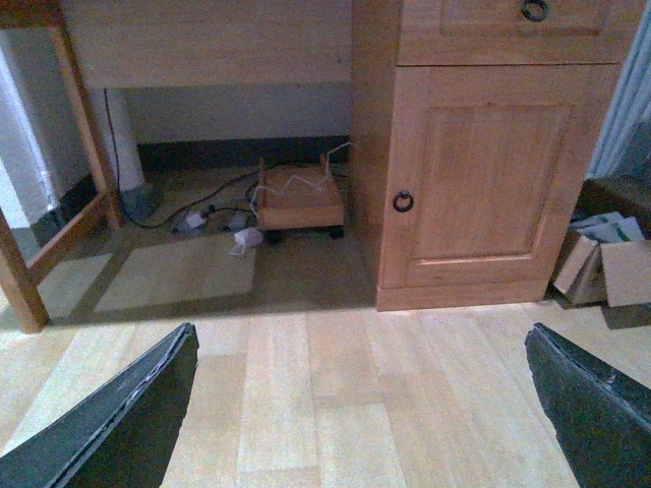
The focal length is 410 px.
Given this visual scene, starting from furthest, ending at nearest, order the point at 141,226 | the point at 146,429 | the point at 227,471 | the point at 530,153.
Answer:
1. the point at 141,226
2. the point at 530,153
3. the point at 227,471
4. the point at 146,429

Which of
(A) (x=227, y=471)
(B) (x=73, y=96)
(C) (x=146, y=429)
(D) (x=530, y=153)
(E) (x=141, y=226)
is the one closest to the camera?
(C) (x=146, y=429)

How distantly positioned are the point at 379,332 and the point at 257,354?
0.882 ft

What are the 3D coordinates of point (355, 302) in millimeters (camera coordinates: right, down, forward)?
(72, 131, 991)

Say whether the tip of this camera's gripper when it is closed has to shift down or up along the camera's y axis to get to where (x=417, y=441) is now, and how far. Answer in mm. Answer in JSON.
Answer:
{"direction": "down", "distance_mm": 295}

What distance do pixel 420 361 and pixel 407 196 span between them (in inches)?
13.18

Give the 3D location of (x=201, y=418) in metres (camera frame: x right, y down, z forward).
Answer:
(-0.216, 0.295, 0.702)

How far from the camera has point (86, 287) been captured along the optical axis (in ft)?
3.449

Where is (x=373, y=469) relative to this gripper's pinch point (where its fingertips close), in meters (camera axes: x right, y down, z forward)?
(0.066, 0.319, 0.522)

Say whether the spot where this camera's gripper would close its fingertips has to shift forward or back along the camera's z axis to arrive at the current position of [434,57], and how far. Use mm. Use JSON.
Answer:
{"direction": "forward", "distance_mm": 579}

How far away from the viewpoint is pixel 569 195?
82.3cm

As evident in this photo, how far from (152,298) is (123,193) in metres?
0.542

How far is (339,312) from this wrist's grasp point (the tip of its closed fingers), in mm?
865

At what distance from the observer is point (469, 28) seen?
661 millimetres

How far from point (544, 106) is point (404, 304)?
48.4cm

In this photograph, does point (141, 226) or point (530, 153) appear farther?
point (141, 226)

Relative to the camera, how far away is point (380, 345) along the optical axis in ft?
2.829

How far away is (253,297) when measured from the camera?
3.306 ft

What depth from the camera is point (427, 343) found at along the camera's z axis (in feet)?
2.850

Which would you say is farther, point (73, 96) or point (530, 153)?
point (73, 96)

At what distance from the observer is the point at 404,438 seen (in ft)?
2.194

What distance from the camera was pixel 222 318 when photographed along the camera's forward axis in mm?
937

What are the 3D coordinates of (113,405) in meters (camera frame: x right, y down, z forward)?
(-0.037, 0.028, 0.071)

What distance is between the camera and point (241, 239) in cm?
121.1

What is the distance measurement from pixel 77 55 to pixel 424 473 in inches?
48.97

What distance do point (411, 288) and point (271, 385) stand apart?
367 mm
